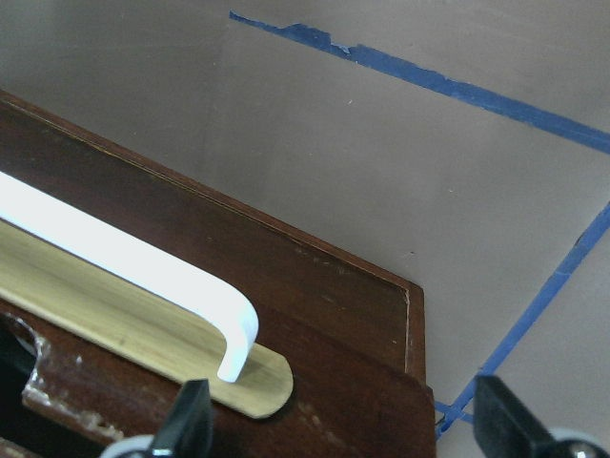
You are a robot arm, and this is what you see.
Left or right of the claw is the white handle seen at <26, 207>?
Left, that's it.
